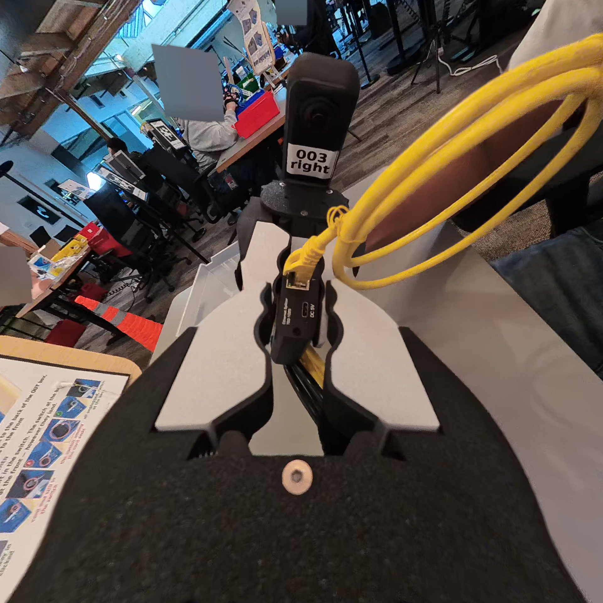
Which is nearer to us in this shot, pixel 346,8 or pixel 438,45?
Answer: pixel 438,45
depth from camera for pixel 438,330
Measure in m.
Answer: 0.32
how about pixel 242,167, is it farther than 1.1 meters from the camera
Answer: Yes
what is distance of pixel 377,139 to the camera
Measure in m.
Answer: 2.22
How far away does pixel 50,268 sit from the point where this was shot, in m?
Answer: 2.15
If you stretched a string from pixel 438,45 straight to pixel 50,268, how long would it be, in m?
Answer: 3.94
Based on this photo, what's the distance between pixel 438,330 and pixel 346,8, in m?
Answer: 5.34
